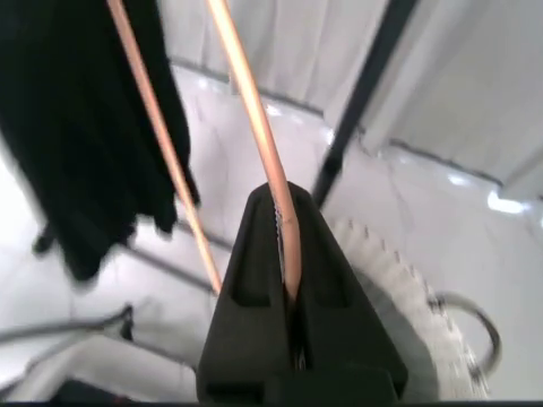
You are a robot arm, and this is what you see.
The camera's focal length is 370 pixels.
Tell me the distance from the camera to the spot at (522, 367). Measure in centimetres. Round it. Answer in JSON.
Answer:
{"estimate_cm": 110}
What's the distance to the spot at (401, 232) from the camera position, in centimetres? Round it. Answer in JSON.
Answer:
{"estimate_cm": 125}
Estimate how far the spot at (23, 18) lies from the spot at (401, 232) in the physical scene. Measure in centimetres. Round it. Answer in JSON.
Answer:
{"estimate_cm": 117}
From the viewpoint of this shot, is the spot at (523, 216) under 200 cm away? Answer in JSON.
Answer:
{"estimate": true}
